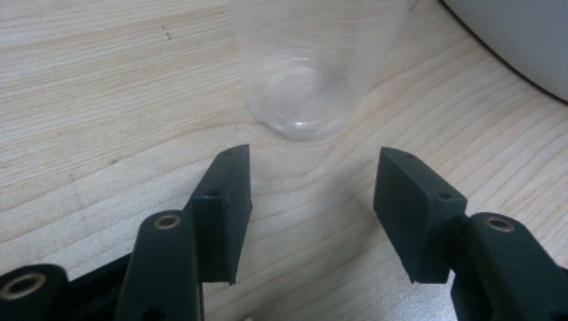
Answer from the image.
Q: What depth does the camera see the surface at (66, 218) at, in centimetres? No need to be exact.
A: It's about 10 cm away.
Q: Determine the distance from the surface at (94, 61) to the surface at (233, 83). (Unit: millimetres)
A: About 64 mm, straight-line.
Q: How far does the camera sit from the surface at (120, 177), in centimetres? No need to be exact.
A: About 11 cm.
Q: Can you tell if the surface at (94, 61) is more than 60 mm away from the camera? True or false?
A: True
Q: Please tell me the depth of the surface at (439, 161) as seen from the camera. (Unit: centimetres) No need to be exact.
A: Estimated at 12 cm.
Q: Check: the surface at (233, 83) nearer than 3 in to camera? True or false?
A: False
